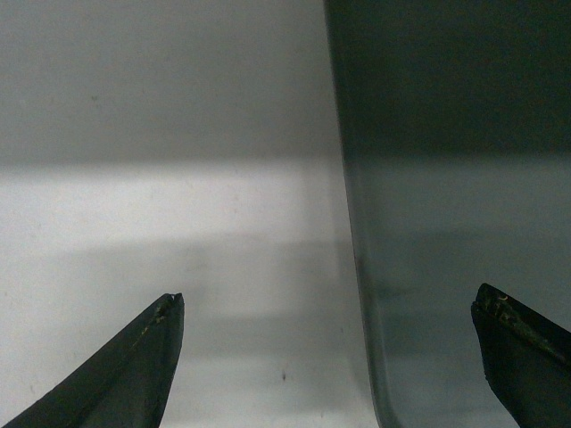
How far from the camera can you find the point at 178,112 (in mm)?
157

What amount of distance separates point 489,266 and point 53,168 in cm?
18.2

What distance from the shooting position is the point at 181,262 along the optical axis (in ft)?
0.472

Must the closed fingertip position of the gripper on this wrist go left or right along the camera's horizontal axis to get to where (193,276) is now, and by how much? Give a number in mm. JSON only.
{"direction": "left", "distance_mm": 49}

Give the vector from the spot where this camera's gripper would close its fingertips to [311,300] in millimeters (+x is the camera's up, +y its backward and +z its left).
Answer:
(-9, -42, 2)

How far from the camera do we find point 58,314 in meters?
0.138

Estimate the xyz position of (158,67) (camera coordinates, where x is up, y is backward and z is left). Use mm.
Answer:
(69, -161, 61)

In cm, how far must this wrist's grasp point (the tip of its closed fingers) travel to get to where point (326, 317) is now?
4.4

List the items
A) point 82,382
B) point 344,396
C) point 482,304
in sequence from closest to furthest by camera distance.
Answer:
point 82,382, point 482,304, point 344,396

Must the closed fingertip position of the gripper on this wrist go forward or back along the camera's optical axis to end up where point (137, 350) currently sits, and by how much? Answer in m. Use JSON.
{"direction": "back", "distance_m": 0.024}

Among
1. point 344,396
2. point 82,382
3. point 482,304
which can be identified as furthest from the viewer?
point 344,396

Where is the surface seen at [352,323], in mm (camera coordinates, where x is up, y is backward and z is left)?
(-40, -140, -23)

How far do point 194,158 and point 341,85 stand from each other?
6.9 centimetres

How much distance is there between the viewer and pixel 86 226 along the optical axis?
0.475ft

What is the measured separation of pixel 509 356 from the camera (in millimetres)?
84

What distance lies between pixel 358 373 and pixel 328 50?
0.134 metres

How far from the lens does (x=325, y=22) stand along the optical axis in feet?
0.539

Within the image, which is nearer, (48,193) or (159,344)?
(159,344)

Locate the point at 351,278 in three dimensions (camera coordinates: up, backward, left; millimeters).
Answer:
(-23, -144, -23)

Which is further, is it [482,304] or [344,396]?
[344,396]

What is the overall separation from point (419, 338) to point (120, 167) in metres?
0.138

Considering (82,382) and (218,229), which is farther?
(218,229)

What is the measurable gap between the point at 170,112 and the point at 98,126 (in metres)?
0.031

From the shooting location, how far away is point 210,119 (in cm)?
15.7

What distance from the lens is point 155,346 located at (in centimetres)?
8.3

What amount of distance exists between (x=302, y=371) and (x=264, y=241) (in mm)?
52

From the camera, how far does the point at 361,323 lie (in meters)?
0.140
